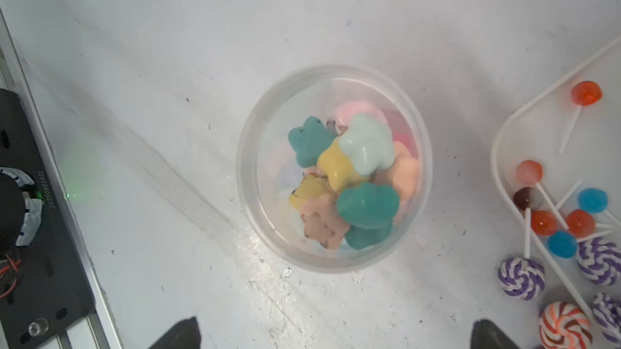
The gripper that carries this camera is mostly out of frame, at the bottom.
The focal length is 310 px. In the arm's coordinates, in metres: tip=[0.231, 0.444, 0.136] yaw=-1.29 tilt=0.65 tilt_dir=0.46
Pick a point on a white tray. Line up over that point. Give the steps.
White tray: pixel (502, 150)
Where the gripper would land: (359, 272)
Offset right in the image ≈ 0.093 m
Offset up in the image ≈ 0.073 m
Image right, in the arm's axes = (cos(yaw), sin(yaw)) = (cos(-1.29), sin(-1.29)) = (0.277, -0.961)
Image up, in the arm's axes = (-sin(yaw), cos(yaw)) = (0.961, 0.277)
Move = offset right * image right + offset up * image up = 0.093 * (0.277, -0.961) + 0.073 * (0.961, 0.277) = (0.096, -0.069) m
New position = tip + move = (0.231, 0.444) + (0.096, -0.069) = (0.327, 0.375) m
Distance to move = sqrt(0.096^2 + (-0.069)^2) = 0.118 m
Lined up already (within 0.02 m)? 0.118 >= 0.02, so no
